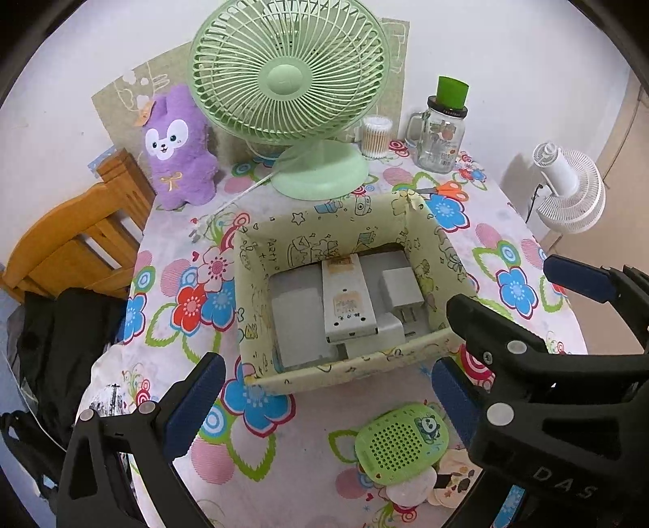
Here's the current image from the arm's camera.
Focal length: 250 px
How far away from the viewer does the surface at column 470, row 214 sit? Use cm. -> That's 35.9 centimetres.
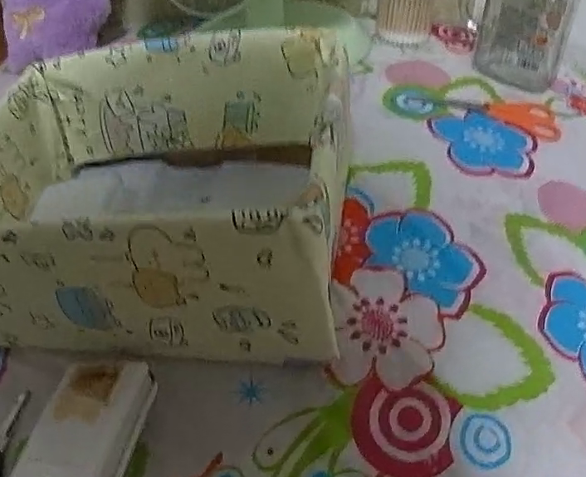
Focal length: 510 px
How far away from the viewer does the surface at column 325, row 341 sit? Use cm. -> That's 21.1 centimetres.
